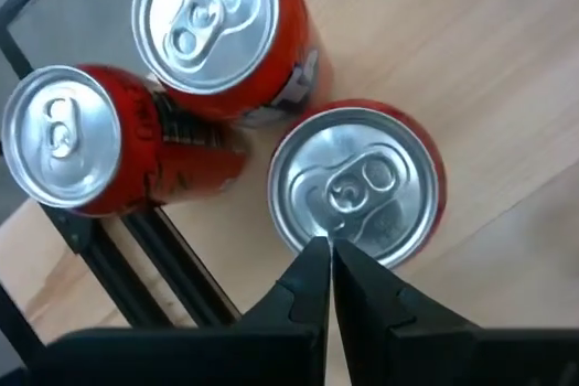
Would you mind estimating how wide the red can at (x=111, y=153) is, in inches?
2.2 inches wide.
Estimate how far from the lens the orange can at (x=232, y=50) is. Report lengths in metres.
0.119 metres.
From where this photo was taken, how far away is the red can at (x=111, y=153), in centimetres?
Roughly 13.0 centimetres.
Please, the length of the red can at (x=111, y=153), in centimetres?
Maybe 11.3 centimetres.
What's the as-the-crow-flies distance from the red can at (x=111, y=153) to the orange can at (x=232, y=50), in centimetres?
That's roughly 5.8 centimetres.
